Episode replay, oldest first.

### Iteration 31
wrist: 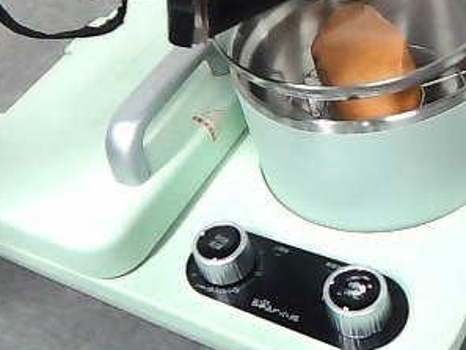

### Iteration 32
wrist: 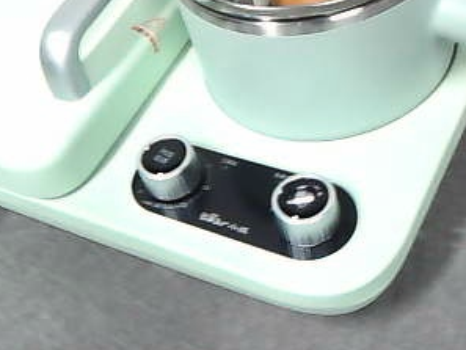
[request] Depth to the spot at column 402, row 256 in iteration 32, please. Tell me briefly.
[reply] 13.8 in.
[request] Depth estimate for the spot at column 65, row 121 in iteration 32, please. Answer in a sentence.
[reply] That's 15.9 in.
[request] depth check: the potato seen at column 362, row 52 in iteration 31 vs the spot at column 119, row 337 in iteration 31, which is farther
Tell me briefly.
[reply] The spot at column 119, row 337 in iteration 31, by depth.
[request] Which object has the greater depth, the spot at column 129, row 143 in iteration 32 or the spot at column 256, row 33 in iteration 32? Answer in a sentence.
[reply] I think the spot at column 129, row 143 in iteration 32.
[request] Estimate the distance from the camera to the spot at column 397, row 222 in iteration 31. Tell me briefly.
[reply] About 15.5 in from the camera.
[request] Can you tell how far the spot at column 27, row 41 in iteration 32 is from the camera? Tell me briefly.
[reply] Somewhere near 18.0 in.
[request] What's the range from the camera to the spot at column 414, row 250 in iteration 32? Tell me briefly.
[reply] Approximately 15.8 in.
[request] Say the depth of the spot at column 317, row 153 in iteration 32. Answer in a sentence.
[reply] Its depth is about 15.4 in.
